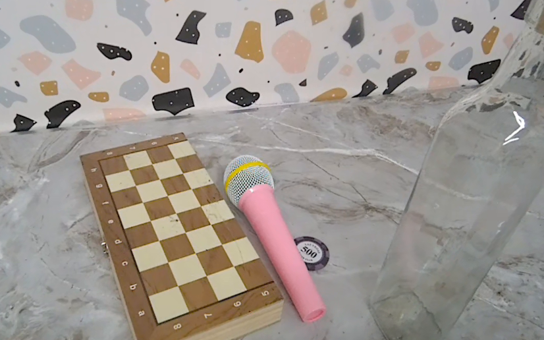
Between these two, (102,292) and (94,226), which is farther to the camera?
(94,226)

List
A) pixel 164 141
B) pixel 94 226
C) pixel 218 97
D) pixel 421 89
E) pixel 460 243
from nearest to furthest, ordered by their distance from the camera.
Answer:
pixel 460 243, pixel 94 226, pixel 164 141, pixel 218 97, pixel 421 89

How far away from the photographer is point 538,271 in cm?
45.9

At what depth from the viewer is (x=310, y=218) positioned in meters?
0.474

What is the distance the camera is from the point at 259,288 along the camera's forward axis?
14.21 inches

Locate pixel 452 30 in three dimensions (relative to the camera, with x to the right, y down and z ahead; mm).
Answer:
(258, -187, 691)

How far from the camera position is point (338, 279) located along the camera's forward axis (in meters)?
0.420

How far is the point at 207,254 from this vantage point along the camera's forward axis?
38.0 centimetres

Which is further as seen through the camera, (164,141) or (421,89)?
(421,89)

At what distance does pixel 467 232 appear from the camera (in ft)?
0.975

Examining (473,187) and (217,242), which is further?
(217,242)

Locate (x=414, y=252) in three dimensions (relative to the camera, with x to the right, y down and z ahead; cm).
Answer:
(10.0, 5.6, 32.4)

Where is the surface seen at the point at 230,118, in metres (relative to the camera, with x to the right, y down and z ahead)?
(-0.058, -0.062, 0.595)

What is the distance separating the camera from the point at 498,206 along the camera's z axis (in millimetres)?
283

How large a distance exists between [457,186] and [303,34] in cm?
38.3

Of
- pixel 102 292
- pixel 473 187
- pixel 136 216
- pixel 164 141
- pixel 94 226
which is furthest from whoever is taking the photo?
pixel 164 141

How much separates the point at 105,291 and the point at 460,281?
11.29 inches

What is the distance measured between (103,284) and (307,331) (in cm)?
18.4

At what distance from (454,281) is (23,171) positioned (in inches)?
17.43

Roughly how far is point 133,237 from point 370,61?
444 millimetres

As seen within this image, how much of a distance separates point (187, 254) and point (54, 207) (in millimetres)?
169

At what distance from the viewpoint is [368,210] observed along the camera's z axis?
0.494 meters

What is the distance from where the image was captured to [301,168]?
0.534 m
